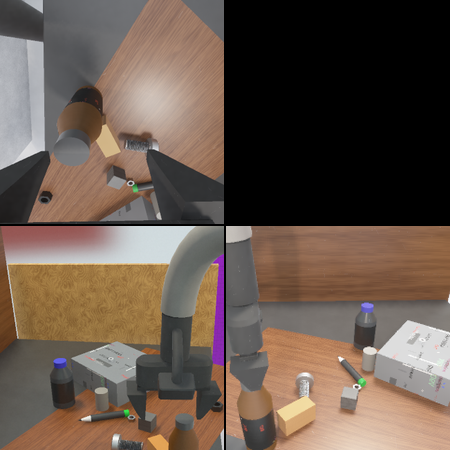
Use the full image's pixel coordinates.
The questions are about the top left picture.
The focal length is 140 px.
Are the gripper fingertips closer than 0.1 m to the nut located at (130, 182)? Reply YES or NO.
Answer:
NO.
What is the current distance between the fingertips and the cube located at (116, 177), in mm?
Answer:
Looks like 187 mm.
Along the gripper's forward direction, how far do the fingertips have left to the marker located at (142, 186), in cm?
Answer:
Around 13.3 cm to go.
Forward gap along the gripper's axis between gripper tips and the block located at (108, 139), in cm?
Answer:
10.3 cm or so.
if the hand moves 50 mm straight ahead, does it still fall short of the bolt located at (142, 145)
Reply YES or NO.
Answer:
YES.
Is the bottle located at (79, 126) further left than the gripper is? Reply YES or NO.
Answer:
YES.
